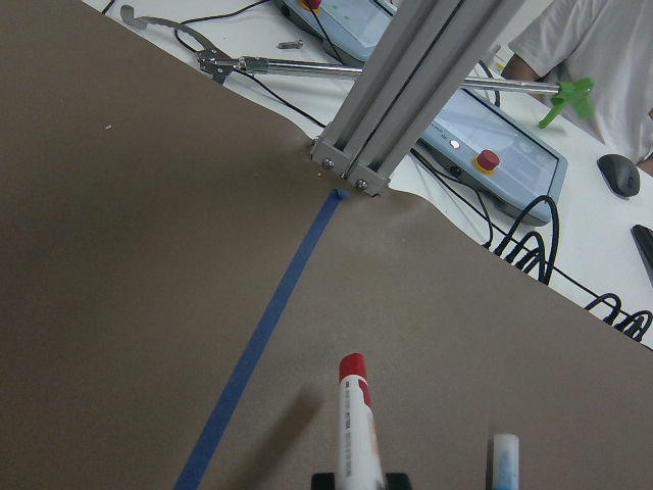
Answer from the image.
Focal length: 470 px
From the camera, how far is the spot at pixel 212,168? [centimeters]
34.7 centimeters or so.
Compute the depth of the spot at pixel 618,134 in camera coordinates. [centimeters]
Roughly 115.2 centimeters from the viewpoint.
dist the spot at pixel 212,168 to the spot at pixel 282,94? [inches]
It comes to 12.2 inches.
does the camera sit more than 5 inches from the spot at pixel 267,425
yes
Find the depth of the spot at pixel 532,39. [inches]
Estimated at 46.1 inches.
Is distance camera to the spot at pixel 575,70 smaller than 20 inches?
no
